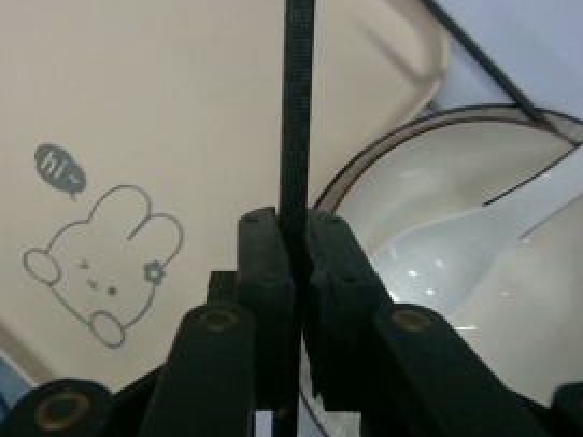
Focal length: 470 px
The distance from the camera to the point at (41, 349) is 0.228 metres.
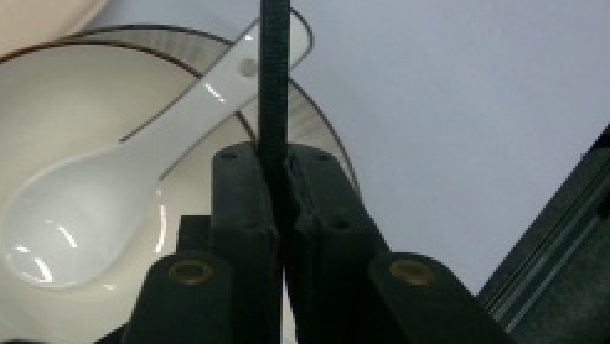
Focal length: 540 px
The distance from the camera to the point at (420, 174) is 0.282 metres.
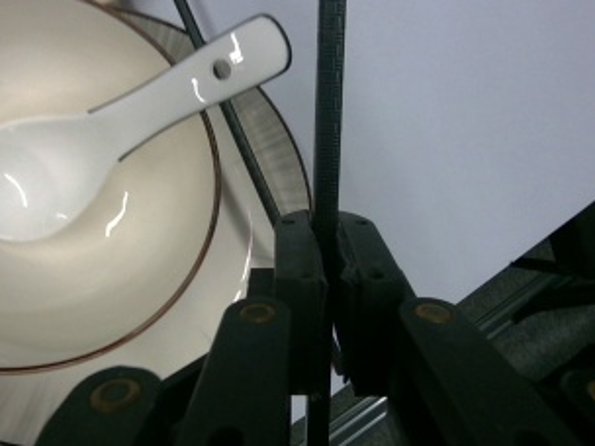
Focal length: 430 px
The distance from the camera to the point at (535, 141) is 0.274 metres.
